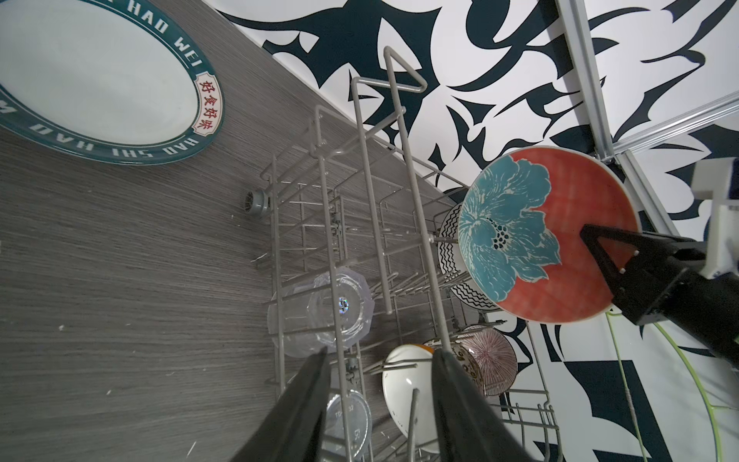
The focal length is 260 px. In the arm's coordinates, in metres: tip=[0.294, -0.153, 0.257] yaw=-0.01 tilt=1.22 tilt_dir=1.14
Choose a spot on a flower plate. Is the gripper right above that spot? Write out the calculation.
Flower plate: pixel (519, 247)
Where the gripper would land: (181, 386)
Gap right in the image: about 0.308 m
Gap up in the image: about 0.162 m
Image right, in the arm's axes = (cos(yaw), sin(yaw)) = (cos(-0.01), sin(-0.01)) = (1.000, -0.010)
Image up, in the arm's axes = (-sin(yaw), cos(yaw)) = (0.010, 1.000)
Move = gap right * image right + gap up * image up = 0.308 * (1.000, -0.010) + 0.162 * (0.010, 1.000) = (0.310, 0.159) m
Goal = tip + move = (0.294, -0.153) + (0.310, 0.159) = (0.604, 0.006) m
Distance to move = sqrt(0.310^2 + 0.159^2) = 0.348 m
Lined up (within 0.02 m)? 0.348 >= 0.02, so no
